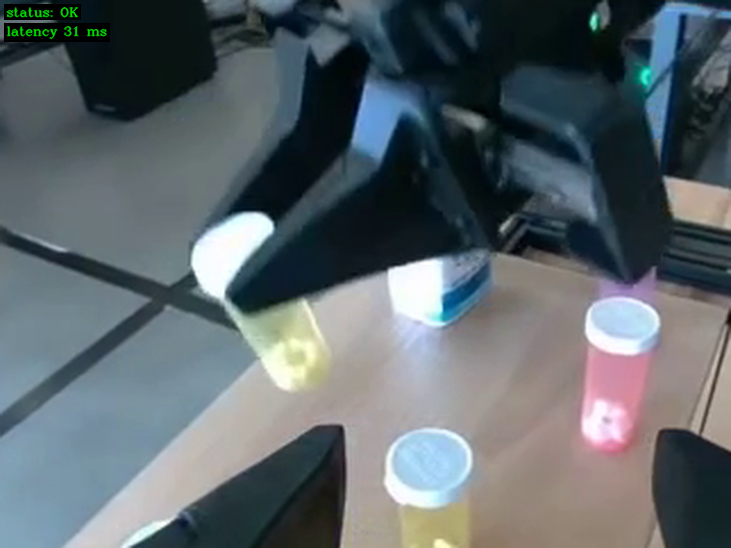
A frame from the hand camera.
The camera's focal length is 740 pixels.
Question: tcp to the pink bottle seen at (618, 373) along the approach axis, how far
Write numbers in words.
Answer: Sixteen centimetres

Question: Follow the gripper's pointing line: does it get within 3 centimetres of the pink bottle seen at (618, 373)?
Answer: No

